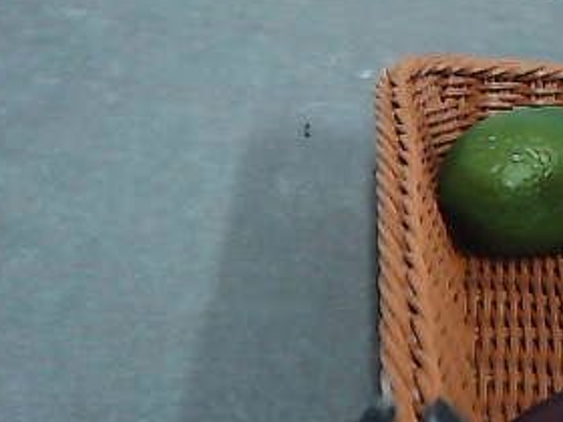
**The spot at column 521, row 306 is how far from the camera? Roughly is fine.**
13in

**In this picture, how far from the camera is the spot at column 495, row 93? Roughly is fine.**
15in

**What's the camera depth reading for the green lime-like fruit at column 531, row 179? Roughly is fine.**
13in

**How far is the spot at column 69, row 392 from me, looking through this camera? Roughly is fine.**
12in

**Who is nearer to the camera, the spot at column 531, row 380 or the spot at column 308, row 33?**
the spot at column 531, row 380

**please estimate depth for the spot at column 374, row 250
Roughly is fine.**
15in

